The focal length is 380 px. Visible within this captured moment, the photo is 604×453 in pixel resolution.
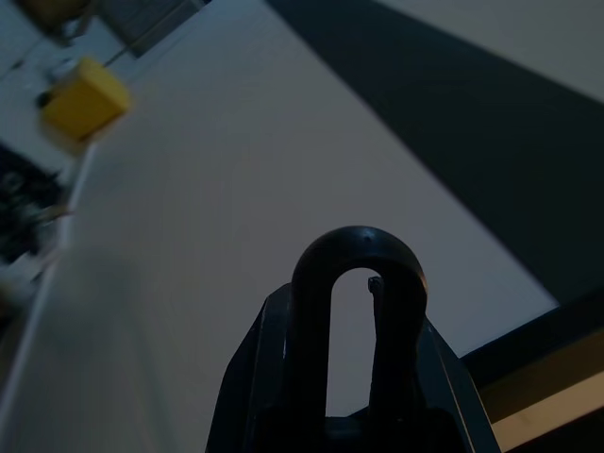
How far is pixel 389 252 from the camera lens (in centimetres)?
6.7

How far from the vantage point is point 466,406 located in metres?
0.07

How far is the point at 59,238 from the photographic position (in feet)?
2.80

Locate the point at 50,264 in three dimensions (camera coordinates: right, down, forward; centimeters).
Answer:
(-54.4, 9.5, 83.2)

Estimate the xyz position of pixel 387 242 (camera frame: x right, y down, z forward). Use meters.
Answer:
(0.015, 0.004, 0.068)

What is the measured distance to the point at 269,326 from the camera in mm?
82

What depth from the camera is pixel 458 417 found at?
0.213ft

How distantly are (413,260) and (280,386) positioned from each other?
0.110 ft

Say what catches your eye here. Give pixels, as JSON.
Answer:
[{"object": "small yellow block", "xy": [88, 103]}]

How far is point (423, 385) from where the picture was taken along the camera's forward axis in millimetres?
69

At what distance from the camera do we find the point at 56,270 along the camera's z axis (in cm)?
82.0

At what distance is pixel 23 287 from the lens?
80.0 cm

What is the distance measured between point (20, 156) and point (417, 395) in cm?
108.9
